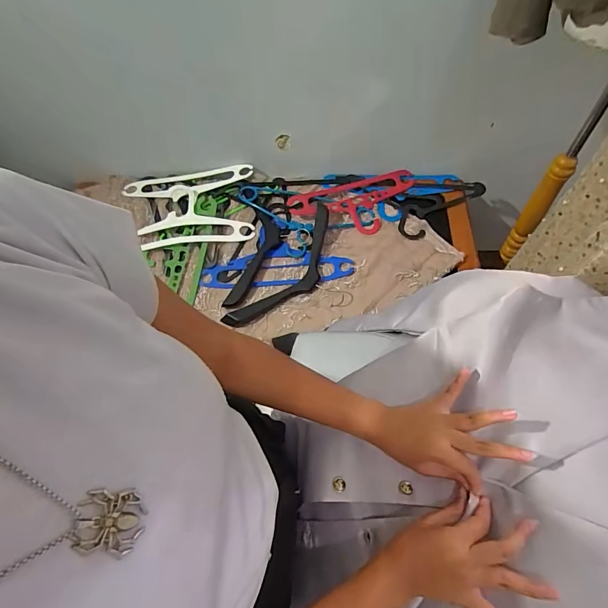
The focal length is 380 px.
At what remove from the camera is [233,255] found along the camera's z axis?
1024mm

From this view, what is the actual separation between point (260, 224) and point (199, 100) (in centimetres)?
34.4

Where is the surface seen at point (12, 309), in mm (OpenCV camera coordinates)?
(-133, 2, 174)

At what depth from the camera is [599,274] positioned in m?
0.480

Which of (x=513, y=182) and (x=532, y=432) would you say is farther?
(x=513, y=182)

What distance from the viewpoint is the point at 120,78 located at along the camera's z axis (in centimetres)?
79.9

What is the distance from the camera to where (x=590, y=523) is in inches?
13.92

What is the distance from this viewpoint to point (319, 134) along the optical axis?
42.89 inches

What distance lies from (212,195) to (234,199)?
6.8cm

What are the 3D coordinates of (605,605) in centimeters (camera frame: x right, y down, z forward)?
(26.1, 26.1, 32.9)

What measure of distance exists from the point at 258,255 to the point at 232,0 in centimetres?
54.9

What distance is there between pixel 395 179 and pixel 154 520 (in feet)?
3.589

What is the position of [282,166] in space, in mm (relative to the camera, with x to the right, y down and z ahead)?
(-65, -413, 1143)

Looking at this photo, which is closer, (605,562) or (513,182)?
(605,562)

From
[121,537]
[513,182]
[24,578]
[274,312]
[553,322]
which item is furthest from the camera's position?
[513,182]

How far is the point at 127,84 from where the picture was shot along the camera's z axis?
82.2 cm

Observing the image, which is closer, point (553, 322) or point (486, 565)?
point (486, 565)

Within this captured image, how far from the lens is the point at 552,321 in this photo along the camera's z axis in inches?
17.32

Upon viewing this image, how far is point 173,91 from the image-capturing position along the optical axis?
787 millimetres

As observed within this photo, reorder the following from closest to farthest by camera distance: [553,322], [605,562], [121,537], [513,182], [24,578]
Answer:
1. [24,578]
2. [121,537]
3. [605,562]
4. [553,322]
5. [513,182]

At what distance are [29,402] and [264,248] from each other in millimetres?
868

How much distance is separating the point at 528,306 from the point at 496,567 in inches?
10.48

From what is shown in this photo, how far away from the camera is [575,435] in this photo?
39.0 centimetres
